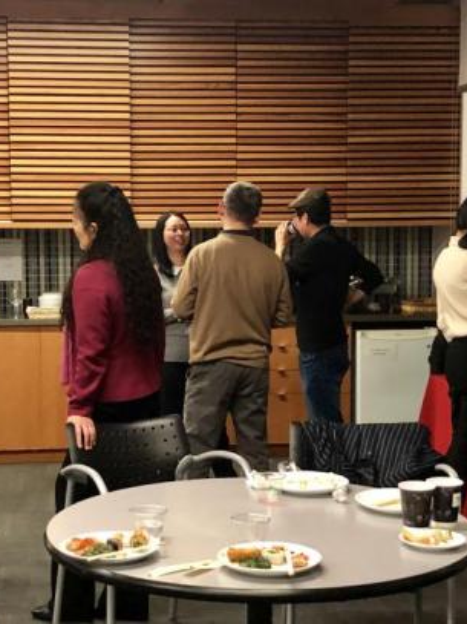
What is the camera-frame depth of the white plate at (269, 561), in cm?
221.7
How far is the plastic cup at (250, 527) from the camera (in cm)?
242.6
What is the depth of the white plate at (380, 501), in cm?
269.5
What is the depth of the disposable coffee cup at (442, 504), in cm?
246.1
